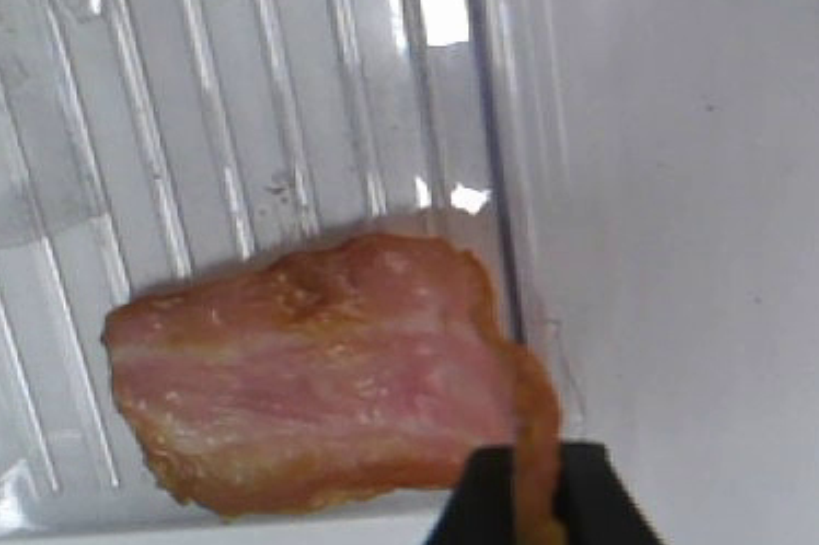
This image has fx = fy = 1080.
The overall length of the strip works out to 2.6 in.
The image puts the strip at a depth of 6.8 in.
